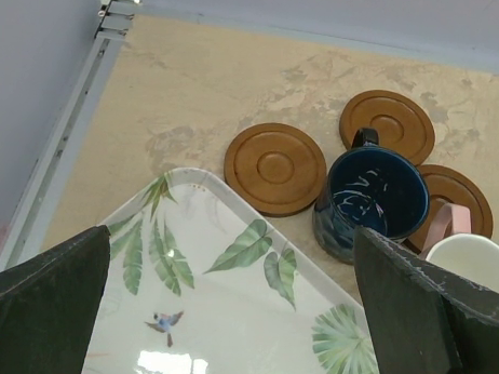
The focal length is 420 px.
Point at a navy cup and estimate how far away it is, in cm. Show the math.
Position in the image: (374, 189)
Edges: (324, 247), (406, 160)
Apparent size = √((406 - 324)² + (247 - 160)²) = 120 px
True size ≈ 11.1 cm
Distance from the camera = focal length × true size / apparent size = 420 × 11.1 / 120 = 38.9 cm
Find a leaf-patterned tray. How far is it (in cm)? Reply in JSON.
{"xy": [216, 311], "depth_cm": 37.6}
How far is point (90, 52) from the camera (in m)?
0.546
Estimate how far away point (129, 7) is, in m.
0.580
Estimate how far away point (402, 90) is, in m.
0.528
